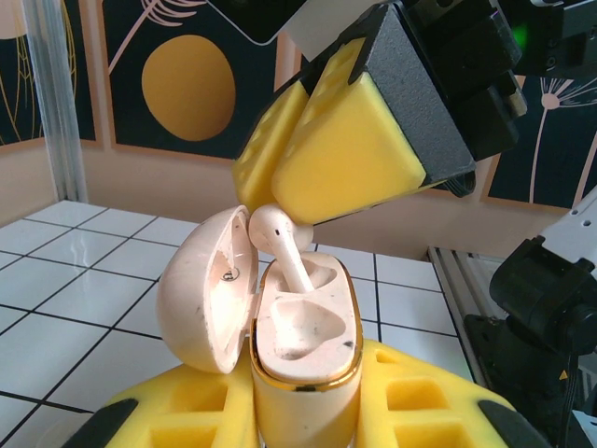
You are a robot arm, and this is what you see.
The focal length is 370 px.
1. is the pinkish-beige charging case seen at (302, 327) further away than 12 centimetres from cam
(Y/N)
N
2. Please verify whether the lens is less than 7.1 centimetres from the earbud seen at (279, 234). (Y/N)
N
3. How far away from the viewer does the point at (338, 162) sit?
9.6 centimetres
